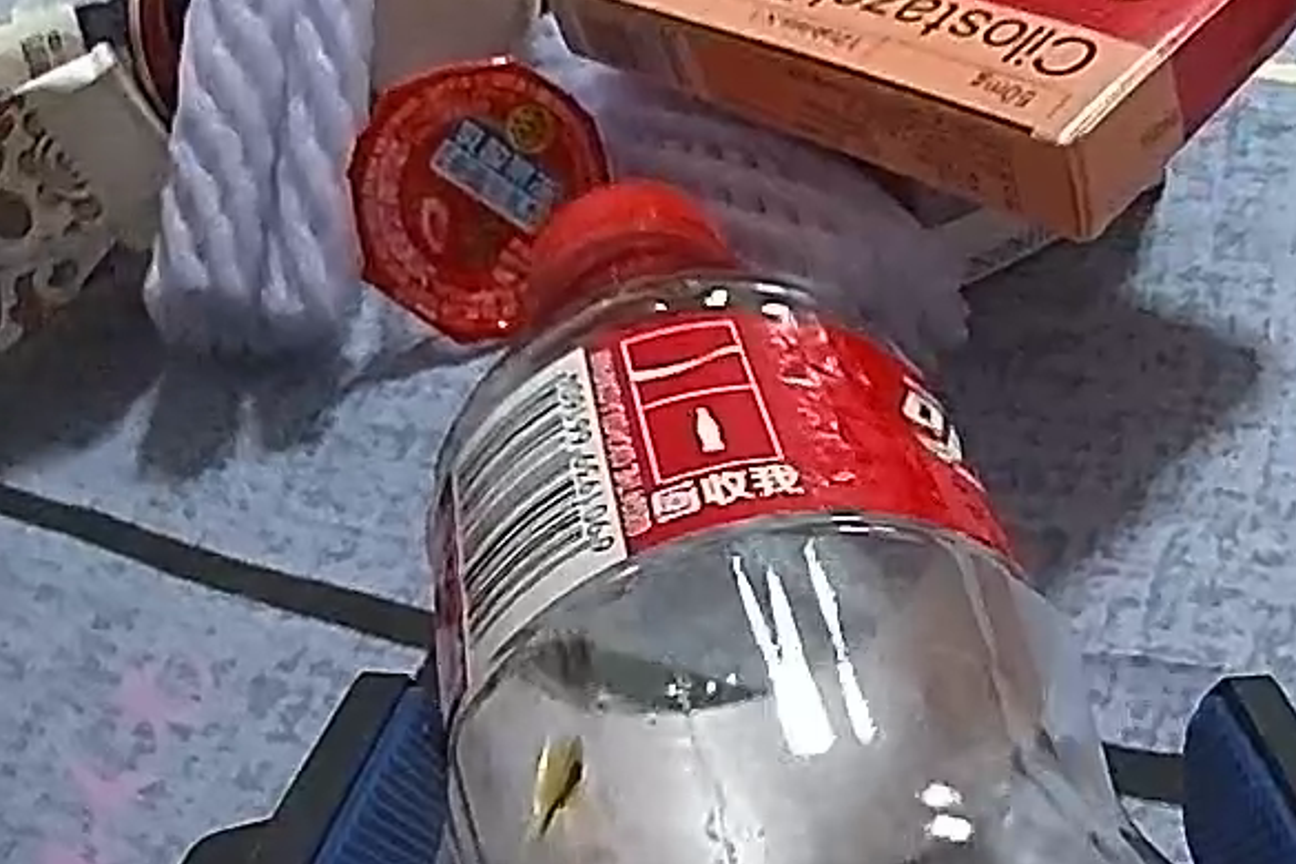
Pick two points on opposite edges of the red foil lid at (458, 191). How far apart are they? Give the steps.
Physical size ~ 4.6 cm
Edge pixels: (387, 297), (540, 71)
Size in the image = sqrt((540 - 387)**2 + (297 - 71)**2) = 273 px
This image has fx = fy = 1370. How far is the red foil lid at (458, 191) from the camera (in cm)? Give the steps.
Distance = focal length * physical size / size in the image = 1370 * 4.6 / 273 = 23.1 cm
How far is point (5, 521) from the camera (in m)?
0.217
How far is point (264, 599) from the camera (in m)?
0.194
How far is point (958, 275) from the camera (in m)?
0.206
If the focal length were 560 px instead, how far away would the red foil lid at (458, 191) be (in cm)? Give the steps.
Distance = focal length * physical size / size in the image = 560 * 4.6 / 273 = 9.4 cm
